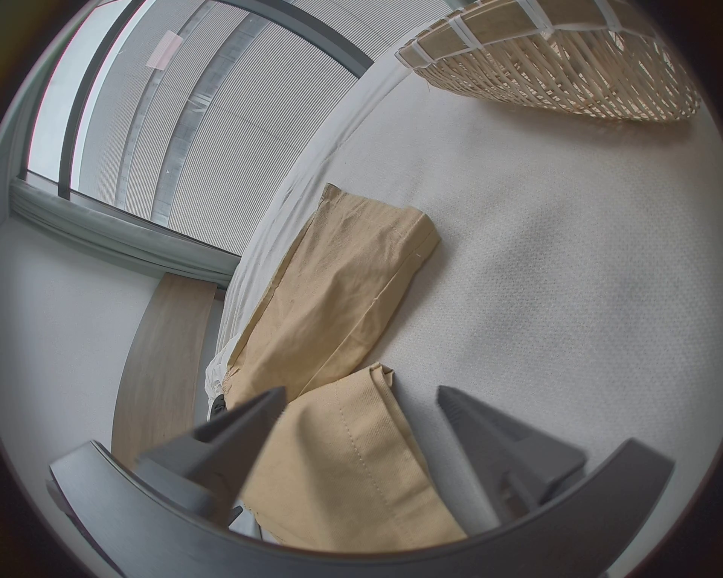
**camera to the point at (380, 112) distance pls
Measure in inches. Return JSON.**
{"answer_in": 10.2}

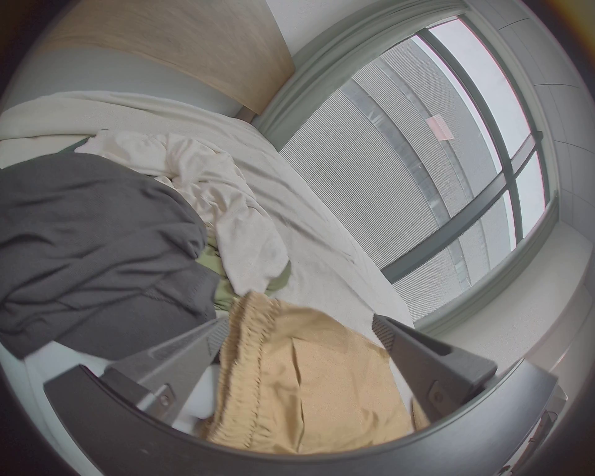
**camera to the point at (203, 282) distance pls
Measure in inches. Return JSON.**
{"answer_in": 5.4}

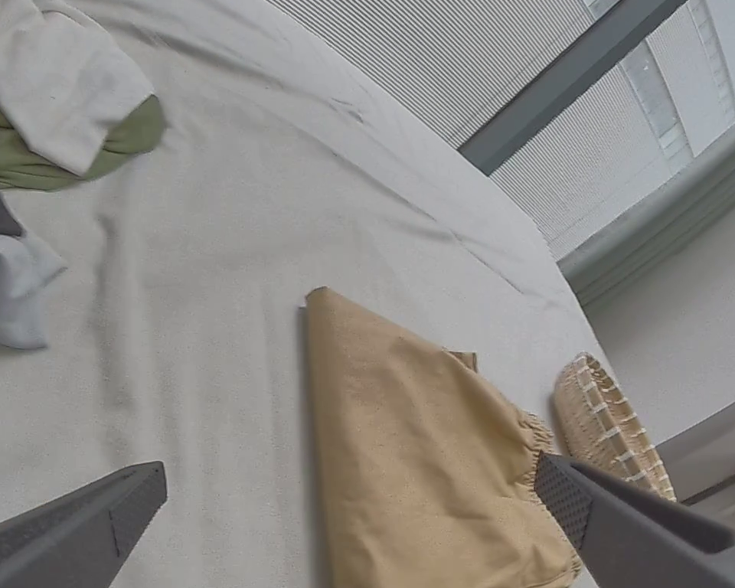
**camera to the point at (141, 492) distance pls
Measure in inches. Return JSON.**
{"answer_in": 3.1}

